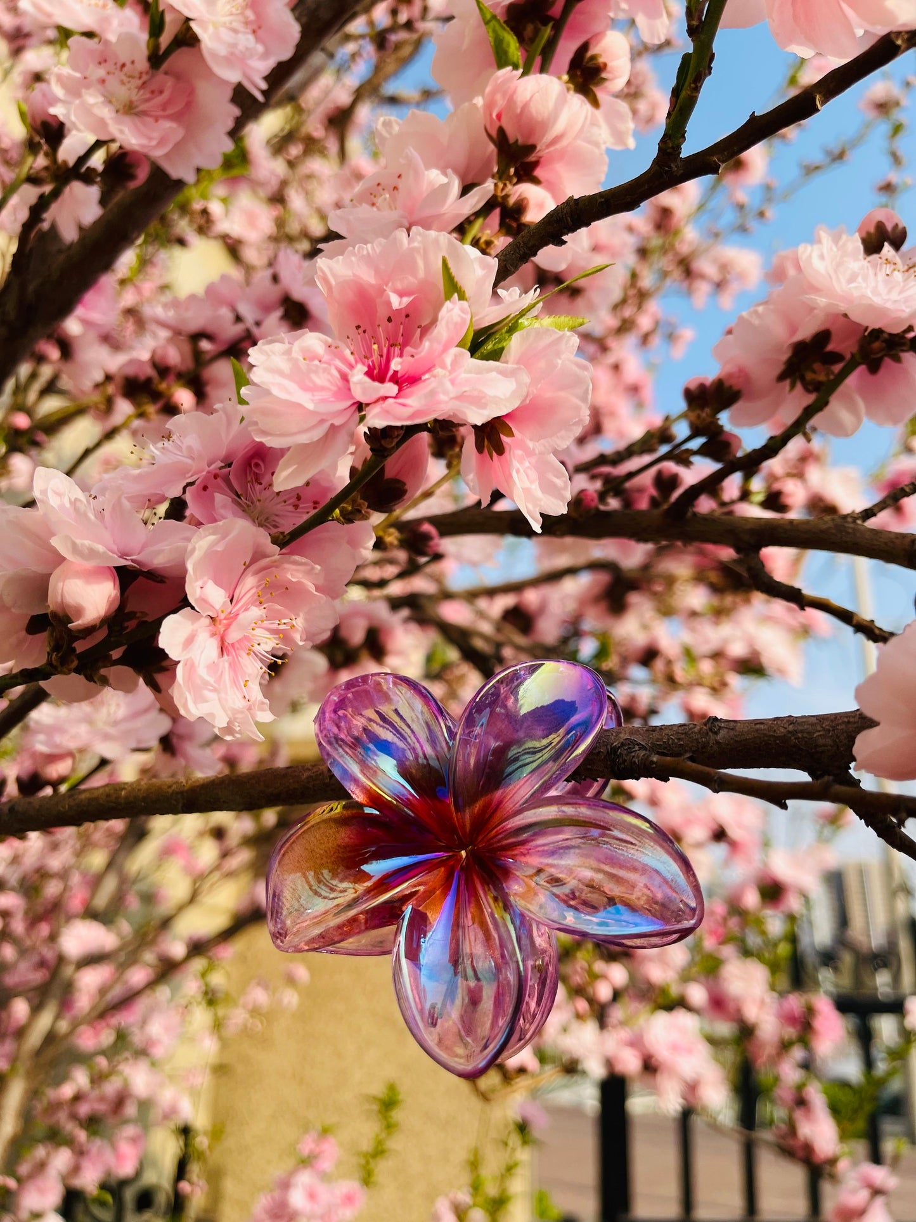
**What's the z-distance of the pale pink flower at (379, 352) from the camera (centimeters)?**
The camera sees the pale pink flower at (379, 352) at a depth of 20.0 centimeters.

**Estimate the camera's range to the green leaf at (523, 313). Use centimeters.**
The green leaf at (523, 313) is at a depth of 20.1 centimeters.

**Tell me how far into the scene the spot at pixel (411, 764) sits, measured from the camera. Use centimeters.**
Relative to the camera, the spot at pixel (411, 764) sits at a depth of 20.3 centimeters.

**Depth to the purple flower claw clip at (473, 852), please. Use centimeters.**
The distance from the camera to the purple flower claw clip at (473, 852) is 20.0 centimeters.

**What depth does the camera see the spot at pixel (489, 768) at (centimeters)?**
The photo places the spot at pixel (489, 768) at a depth of 19.8 centimeters.

**What is the depth value of the spot at pixel (482, 890) (centimeters)?**
In camera coordinates, the spot at pixel (482, 890) has a depth of 19.6 centimeters.

**Give me the depth of the spot at pixel (578, 897). Use centimeters.**
From where the picture was taken, the spot at pixel (578, 897) is about 18.9 centimeters away.

